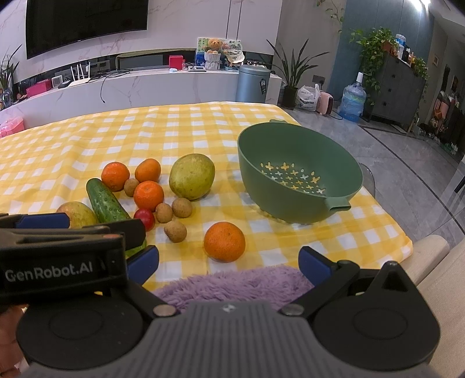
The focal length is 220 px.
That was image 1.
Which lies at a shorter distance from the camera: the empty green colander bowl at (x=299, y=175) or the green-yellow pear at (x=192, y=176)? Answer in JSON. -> {"result": "green-yellow pear"}
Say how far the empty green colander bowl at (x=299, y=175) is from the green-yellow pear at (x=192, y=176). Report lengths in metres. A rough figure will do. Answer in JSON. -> {"result_m": 0.2}
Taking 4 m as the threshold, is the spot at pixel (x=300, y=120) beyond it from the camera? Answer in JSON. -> {"result": false}
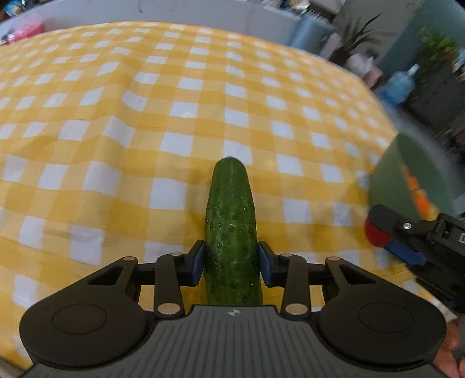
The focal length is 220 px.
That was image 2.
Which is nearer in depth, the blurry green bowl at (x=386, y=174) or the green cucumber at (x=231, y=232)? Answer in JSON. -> {"result": "green cucumber"}
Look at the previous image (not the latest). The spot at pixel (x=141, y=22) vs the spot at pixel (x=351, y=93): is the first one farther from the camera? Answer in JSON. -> {"result": false}
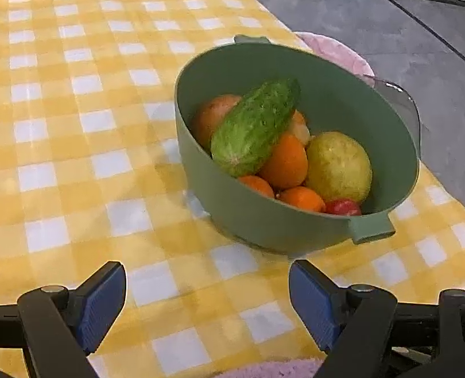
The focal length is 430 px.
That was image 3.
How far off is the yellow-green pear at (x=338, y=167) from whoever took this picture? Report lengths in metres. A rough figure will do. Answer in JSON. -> {"result_m": 0.3}
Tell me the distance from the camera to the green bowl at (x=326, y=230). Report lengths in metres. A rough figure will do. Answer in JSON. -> {"result_m": 0.3}
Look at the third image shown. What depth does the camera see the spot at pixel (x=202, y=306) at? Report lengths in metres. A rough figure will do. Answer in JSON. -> {"result_m": 0.3}
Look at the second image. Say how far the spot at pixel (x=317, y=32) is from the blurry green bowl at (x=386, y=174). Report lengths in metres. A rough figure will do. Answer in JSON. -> {"result_m": 1.4}
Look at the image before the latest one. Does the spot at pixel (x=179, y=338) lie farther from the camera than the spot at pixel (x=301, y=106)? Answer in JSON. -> {"result": false}
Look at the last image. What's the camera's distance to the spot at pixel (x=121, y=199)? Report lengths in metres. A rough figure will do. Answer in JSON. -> {"result_m": 0.3}
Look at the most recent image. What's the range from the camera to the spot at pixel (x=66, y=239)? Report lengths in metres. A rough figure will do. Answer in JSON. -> {"result_m": 0.3}
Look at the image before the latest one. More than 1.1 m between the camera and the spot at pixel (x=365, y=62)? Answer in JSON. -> {"result": true}
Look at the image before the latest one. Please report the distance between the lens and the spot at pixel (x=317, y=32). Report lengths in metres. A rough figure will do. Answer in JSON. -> {"result_m": 1.0}
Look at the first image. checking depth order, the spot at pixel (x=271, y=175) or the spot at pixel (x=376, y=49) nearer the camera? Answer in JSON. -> {"result": "spot at pixel (x=271, y=175)"}
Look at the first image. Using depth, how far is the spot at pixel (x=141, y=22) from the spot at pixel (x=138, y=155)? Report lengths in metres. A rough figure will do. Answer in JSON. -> {"result_m": 1.6}
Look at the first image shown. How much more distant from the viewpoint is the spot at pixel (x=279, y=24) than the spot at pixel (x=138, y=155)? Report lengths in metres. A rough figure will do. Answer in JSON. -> {"result_m": 1.1}
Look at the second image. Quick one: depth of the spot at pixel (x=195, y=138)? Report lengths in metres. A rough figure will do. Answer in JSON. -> {"result_m": 0.2}
